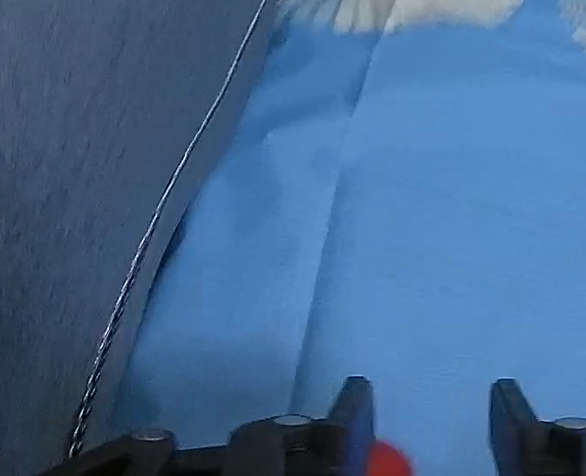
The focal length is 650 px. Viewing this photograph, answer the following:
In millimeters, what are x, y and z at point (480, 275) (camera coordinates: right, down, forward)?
(86, 18, 292)

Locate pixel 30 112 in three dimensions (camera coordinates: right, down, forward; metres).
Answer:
(-0.065, -0.030, 0.148)

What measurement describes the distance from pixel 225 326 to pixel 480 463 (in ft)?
0.385

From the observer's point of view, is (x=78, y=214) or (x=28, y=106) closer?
(x=28, y=106)

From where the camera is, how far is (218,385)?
252 millimetres

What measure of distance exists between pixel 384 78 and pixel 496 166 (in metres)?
0.079

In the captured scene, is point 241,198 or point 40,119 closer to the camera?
point 40,119

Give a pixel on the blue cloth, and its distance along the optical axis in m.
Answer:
[497,248], 0.302 m

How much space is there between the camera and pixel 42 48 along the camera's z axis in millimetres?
153

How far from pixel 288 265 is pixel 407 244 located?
5.7cm

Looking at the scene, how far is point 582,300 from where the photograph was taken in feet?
0.956

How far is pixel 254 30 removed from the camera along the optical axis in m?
0.329

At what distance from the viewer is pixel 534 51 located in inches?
15.63

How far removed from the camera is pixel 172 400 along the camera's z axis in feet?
0.809

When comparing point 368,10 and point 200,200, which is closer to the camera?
point 200,200

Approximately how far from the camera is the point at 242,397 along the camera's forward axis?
0.250 meters

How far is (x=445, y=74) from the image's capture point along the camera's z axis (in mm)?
364

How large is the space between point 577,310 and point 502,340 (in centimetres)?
4.6
